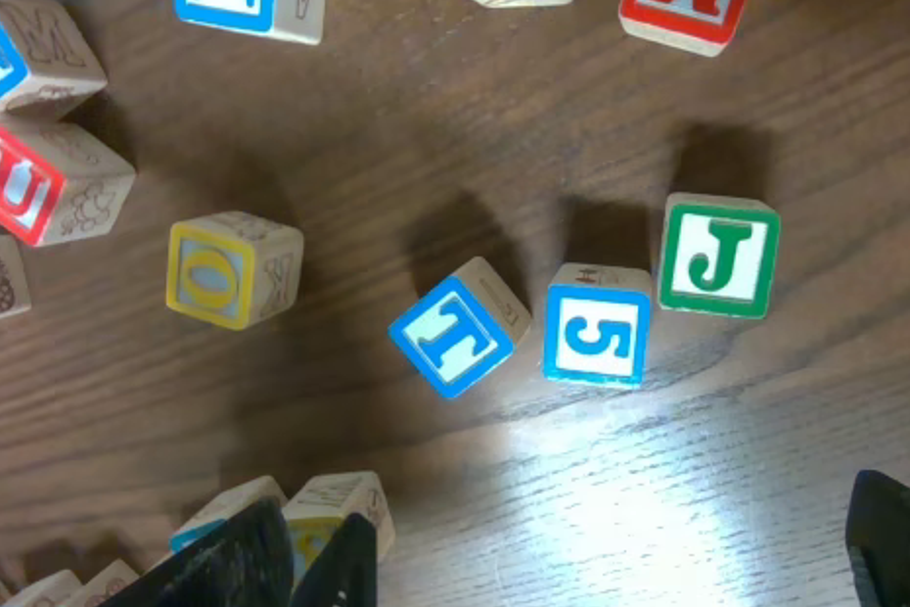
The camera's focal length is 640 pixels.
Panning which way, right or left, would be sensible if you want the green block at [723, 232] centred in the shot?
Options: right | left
right
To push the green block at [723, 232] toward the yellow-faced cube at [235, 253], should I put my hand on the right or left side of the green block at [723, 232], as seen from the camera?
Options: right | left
right
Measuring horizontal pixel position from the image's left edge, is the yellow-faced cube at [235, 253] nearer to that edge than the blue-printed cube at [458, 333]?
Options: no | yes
yes
